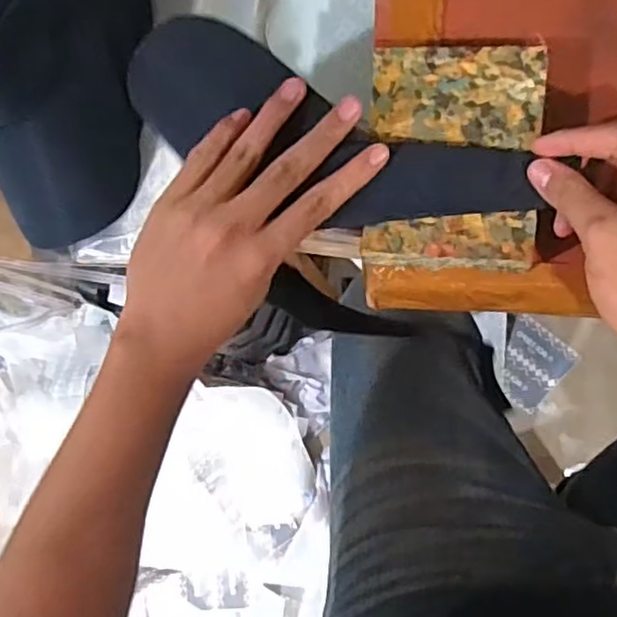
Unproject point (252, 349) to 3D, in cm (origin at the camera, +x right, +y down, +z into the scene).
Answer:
(-10.5, 8.2, 126.7)

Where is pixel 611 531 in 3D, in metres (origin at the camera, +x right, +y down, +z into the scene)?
(0.233, 0.172, 0.490)

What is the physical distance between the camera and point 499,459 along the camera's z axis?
551mm

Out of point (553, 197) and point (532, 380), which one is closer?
point (553, 197)

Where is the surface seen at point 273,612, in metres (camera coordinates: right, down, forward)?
(-0.067, 0.592, 1.251)

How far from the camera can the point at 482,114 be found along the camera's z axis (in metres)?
0.423

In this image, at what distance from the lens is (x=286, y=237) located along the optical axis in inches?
15.72

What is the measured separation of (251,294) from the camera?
1.316ft

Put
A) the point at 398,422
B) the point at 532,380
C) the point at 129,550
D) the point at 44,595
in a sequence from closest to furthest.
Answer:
the point at 44,595
the point at 129,550
the point at 398,422
the point at 532,380

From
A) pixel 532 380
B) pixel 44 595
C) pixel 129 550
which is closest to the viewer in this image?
pixel 44 595

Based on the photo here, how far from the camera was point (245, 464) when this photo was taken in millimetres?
1289

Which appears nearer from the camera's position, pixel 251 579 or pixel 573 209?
pixel 573 209

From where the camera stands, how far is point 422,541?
20.09 inches

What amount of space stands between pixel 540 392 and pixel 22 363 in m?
1.031

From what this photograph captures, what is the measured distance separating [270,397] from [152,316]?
34.61 inches

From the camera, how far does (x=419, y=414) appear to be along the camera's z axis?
0.573 meters

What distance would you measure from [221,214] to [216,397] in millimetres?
940

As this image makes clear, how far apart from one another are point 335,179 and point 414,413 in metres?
0.251

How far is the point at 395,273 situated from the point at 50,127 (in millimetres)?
331

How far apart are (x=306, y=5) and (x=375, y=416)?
0.376 m

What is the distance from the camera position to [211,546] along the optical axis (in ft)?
4.221

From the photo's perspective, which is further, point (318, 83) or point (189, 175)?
point (318, 83)

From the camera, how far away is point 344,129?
1.341 feet
